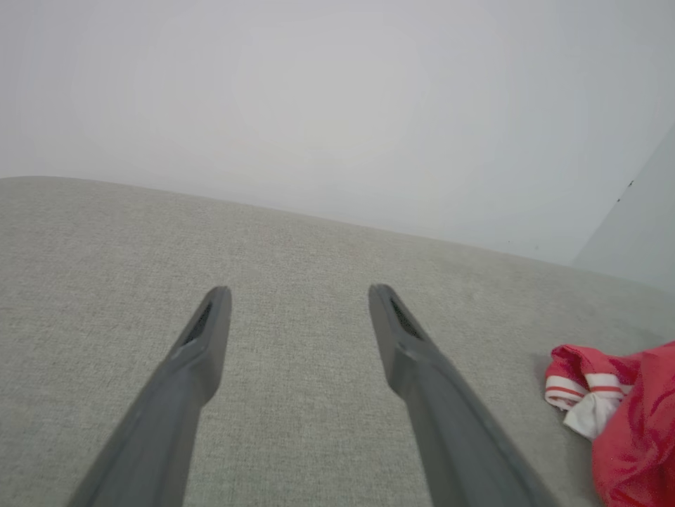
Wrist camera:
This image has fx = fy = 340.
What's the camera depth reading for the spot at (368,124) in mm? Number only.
573

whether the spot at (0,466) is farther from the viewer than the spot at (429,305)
nope

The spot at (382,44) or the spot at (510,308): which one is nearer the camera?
spot at (510,308)

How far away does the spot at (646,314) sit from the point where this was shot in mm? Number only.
458

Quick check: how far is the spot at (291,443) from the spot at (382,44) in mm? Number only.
537

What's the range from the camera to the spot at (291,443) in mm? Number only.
185

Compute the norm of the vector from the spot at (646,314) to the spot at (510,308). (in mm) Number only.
240

